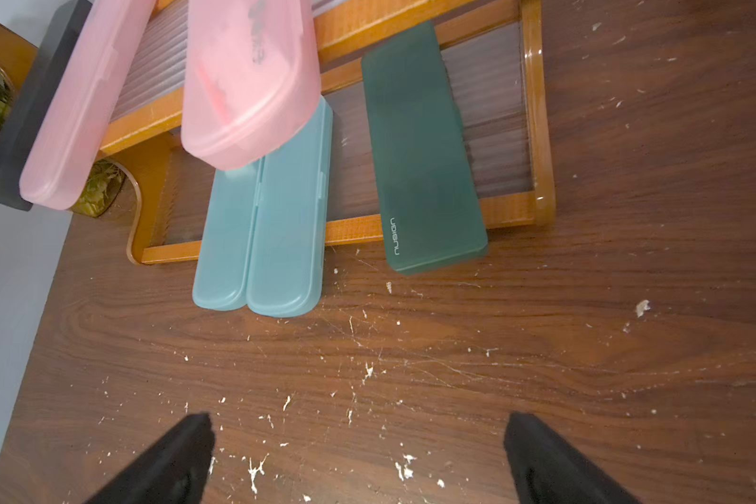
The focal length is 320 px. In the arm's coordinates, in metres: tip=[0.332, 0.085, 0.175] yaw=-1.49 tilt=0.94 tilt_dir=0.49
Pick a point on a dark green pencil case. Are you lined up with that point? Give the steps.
Dark green pencil case: pixel (423, 163)
Where the gripper would land if it went straight down: (455, 407)
Offset right in the picture ≈ 0.007 m (measured parallel to the ground, though from here the point appears left of the landing spot)
Offset up in the picture ≈ 0.157 m
Picture right, in the arm's axes = (cos(yaw), sin(yaw)) = (cos(-1.49), sin(-1.49)) = (0.081, -0.997)
Picture up, in the arm's axes = (-sin(yaw), cos(yaw)) = (0.997, 0.081)
Move = offset right × picture right + offset up × picture up = 0.007 × (0.081, -0.997) + 0.157 × (0.997, 0.081) = (0.157, 0.006) m
New position = tip + move = (0.332, 0.085) + (0.157, 0.006) = (0.489, 0.091) m
Distance to move = √(0.157² + 0.006²) = 0.157 m
Lined up (within 0.02 m)? 0.157 ≥ 0.02, so no
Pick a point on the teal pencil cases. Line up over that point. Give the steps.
Teal pencil cases: pixel (291, 202)
Where the gripper would land if it went straight down: (455, 407)
Offset right in the picture ≈ -0.122 m
Offset up in the picture ≈ 0.164 m
Picture right, in the arm's axes = (cos(yaw), sin(yaw)) = (cos(-1.49), sin(-1.49)) = (0.081, -0.997)
Picture up, in the arm's axes = (-sin(yaw), cos(yaw)) = (0.997, 0.081)
Move = offset right × picture right + offset up × picture up = -0.122 × (0.081, -0.997) + 0.164 × (0.997, 0.081) = (0.154, 0.135) m
New position = tip + move = (0.332, 0.085) + (0.154, 0.135) = (0.486, 0.220) m
Distance to move = √(0.154² + 0.135²) = 0.205 m
Lined up before the move (within 0.02 m)? 0.205 ≥ 0.02, so no
